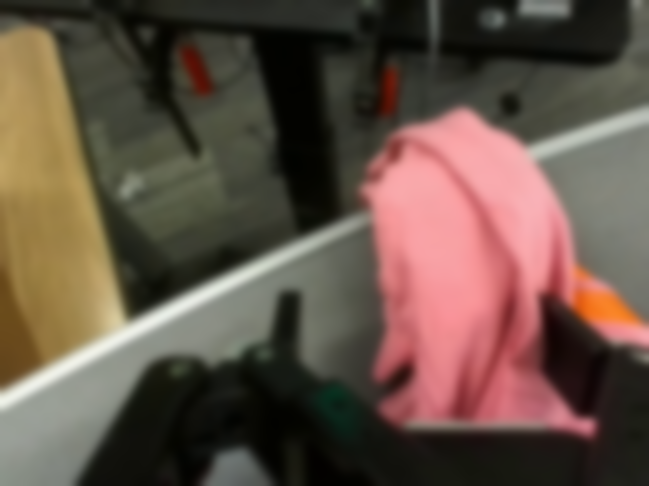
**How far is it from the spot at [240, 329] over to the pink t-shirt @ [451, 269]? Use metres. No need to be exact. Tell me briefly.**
It comes to 0.08 m.

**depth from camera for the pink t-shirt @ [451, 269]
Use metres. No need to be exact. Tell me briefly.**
Approximately 0.15 m.

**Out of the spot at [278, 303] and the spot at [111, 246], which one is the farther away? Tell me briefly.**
the spot at [111, 246]

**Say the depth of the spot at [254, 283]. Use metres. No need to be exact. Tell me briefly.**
0.19 m or so.

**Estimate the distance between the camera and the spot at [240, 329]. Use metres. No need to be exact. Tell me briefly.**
Roughly 0.18 m from the viewpoint.

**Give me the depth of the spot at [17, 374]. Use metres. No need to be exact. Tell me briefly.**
Around 0.48 m.

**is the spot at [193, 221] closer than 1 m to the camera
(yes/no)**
No.

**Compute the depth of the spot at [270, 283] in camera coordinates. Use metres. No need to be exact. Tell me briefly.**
I'd estimate 0.19 m.

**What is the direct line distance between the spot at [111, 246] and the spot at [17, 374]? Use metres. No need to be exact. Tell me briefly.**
It comes to 0.18 m.

